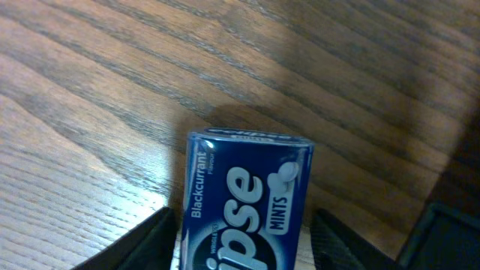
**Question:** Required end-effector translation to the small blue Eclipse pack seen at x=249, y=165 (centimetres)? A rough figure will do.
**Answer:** 0 centimeters to the right, then 3 centimeters up, then 1 centimeter back.

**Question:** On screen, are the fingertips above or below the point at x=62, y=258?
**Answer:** In the shot, the fingertips are above the point at x=62, y=258.

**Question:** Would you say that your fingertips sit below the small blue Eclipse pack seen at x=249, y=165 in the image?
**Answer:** Yes.

